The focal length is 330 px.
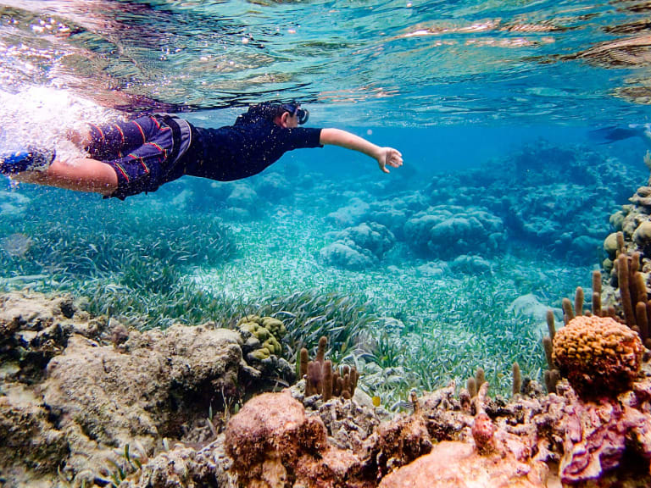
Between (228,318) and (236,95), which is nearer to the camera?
(228,318)

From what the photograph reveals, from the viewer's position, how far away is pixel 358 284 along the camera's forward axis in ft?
37.8

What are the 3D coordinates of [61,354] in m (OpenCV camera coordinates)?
(-3.26, 1.37, 4.16)

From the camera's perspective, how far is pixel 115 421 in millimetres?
3537

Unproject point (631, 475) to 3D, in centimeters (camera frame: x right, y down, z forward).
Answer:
(145, 110, 154)

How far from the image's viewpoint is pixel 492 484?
58.6 inches

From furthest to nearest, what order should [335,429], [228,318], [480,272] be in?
[480,272]
[228,318]
[335,429]

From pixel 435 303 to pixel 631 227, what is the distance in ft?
16.5

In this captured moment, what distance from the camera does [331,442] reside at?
2.38 meters

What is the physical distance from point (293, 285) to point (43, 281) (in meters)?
6.29

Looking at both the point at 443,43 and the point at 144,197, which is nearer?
the point at 443,43

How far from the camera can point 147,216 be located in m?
15.7

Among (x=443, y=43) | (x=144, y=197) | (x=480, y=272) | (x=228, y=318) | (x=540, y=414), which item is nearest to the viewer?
(x=540, y=414)

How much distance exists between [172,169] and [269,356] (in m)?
2.88

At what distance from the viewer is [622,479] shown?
5.09ft

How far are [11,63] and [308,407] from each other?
412 inches

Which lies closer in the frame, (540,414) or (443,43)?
(540,414)

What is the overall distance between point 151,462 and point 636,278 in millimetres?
5763

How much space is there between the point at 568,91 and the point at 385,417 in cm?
1752

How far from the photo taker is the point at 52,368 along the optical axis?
3817 mm

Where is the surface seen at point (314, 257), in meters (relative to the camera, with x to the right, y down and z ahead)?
(-0.48, 0.61, 14.34)

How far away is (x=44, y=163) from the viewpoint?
2812 mm

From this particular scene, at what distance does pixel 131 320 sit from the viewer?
640cm
